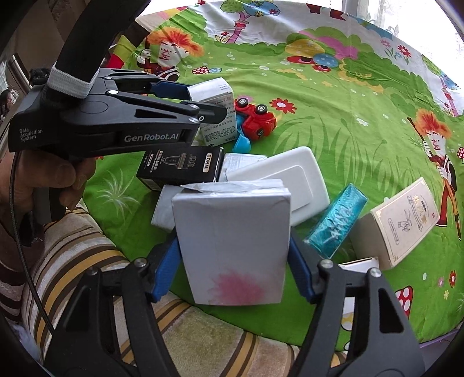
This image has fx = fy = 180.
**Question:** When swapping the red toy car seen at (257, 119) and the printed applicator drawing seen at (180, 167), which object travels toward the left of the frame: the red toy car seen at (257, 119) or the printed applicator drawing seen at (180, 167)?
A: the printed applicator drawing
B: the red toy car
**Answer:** B

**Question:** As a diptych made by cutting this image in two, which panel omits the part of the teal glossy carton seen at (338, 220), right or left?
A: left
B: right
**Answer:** A

